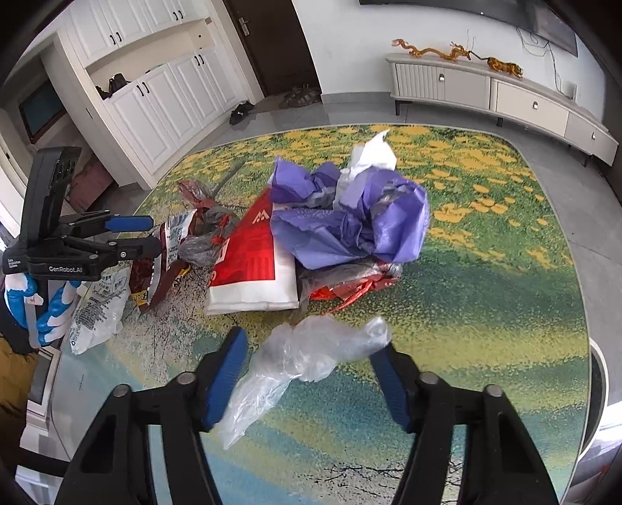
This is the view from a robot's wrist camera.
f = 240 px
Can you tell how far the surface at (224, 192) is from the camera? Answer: 27.2 cm.
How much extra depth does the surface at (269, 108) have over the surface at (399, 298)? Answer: 173.5 cm, approximately.
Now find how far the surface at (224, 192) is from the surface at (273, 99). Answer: ~251.5 cm
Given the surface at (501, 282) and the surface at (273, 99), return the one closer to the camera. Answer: The surface at (501, 282), by the look of it.
